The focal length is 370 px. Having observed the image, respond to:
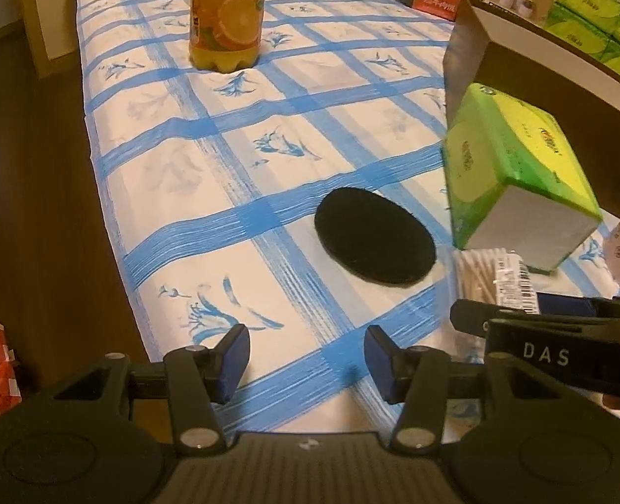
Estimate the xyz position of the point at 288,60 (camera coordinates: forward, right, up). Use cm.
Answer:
(40.6, -2.5, 23.3)

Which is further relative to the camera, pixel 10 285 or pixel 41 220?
pixel 41 220

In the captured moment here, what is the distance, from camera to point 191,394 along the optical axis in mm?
77

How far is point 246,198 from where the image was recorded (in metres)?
0.262

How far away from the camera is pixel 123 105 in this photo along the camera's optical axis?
0.315 meters

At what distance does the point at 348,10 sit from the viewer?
0.575 m

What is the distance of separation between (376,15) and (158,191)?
0.563m

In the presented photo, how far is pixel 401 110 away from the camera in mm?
368

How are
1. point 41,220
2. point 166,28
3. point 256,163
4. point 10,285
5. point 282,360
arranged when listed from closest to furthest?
point 282,360 < point 256,163 < point 166,28 < point 10,285 < point 41,220

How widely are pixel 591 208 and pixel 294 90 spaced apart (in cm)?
30.1

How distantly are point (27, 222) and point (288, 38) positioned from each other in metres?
0.884

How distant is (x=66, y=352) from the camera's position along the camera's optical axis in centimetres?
65.3

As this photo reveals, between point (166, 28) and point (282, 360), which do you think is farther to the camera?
point (166, 28)

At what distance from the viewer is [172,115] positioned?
30.7 cm

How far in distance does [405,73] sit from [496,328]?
0.393 metres

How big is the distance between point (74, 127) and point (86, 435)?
1.350 meters

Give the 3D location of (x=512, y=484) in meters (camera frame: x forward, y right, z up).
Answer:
(0.044, 0.033, -0.038)

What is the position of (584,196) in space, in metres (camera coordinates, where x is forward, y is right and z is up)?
(0.206, 0.194, 0.038)

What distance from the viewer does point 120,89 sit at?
331mm

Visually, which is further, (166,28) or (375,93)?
(166,28)

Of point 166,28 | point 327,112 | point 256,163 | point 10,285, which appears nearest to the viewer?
point 256,163

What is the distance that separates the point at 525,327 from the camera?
0.132m

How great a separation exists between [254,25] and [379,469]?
42.0 centimetres
